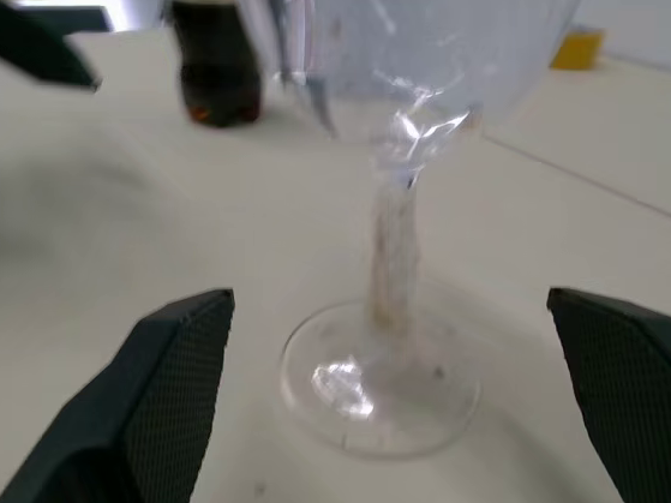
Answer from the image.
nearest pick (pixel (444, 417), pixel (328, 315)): pixel (444, 417)
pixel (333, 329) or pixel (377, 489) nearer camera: pixel (377, 489)
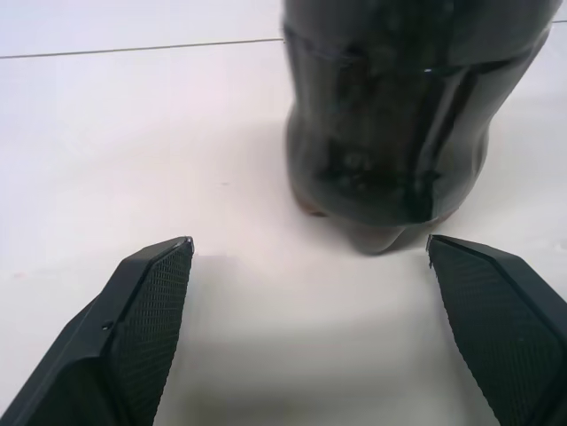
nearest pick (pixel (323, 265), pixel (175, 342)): pixel (175, 342)
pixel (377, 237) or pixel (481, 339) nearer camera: pixel (481, 339)
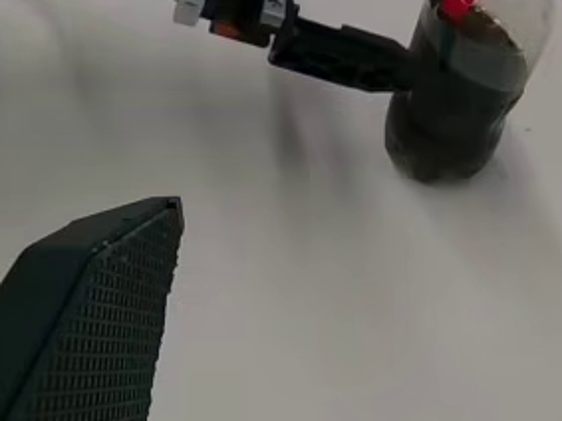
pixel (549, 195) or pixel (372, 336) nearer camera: pixel (372, 336)
